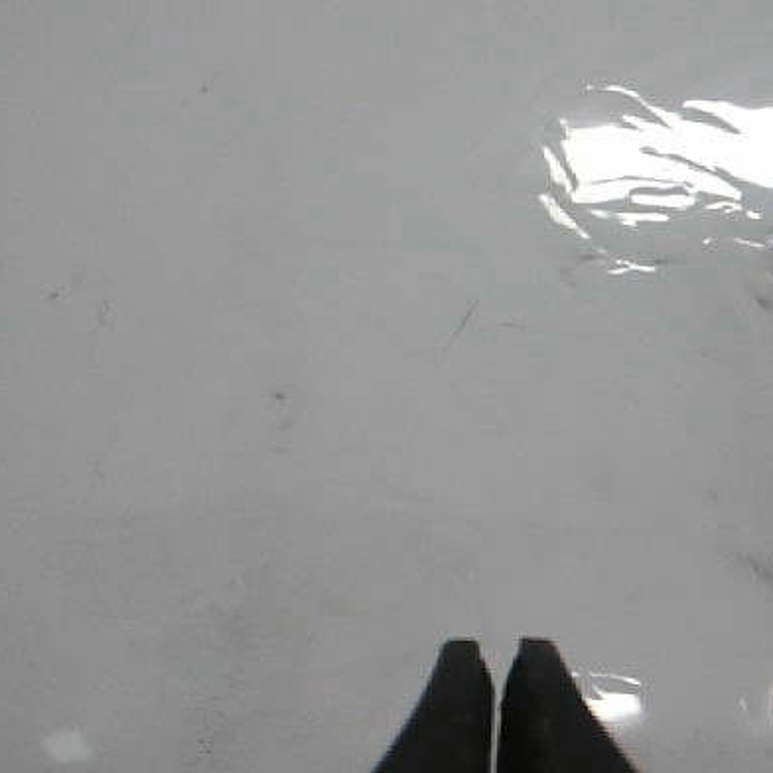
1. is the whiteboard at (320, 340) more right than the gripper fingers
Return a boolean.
false
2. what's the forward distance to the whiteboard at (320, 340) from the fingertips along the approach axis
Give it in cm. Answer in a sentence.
The gripper's remaining advance to be level with the whiteboard at (320, 340) is 16.1 cm.
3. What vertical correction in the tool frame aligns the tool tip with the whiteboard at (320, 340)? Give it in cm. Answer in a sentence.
The up/down move of the end effector in its own frame that lines it up with the whiteboard at (320, 340) is 0.3 cm up.
